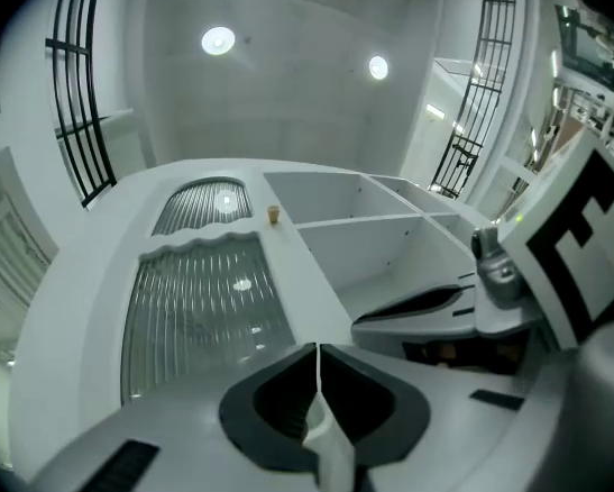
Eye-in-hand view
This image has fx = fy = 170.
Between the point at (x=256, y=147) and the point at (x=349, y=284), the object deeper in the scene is the point at (x=256, y=147).
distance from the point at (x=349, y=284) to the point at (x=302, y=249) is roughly 334mm
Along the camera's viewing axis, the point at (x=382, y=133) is 4381mm out.
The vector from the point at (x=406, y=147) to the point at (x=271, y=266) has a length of 5562mm.
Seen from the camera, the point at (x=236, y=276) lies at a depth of 207mm.
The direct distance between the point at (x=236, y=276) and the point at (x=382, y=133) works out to 5917mm.
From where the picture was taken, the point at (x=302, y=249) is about 238mm away.
